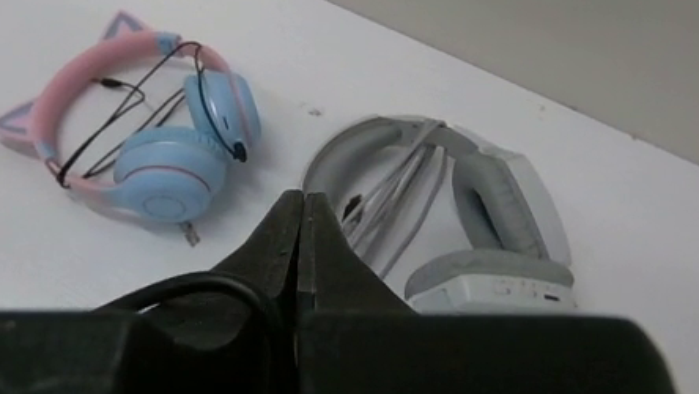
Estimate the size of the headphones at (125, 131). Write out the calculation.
Physical span: about 17.2 cm
Opposite edges: (76, 195), (193, 43)
Span in pixels = sqrt((193 - 76)^2 + (195 - 43)^2) = 192 px
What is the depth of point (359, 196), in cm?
53.6
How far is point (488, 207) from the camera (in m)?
0.47
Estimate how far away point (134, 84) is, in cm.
59.4
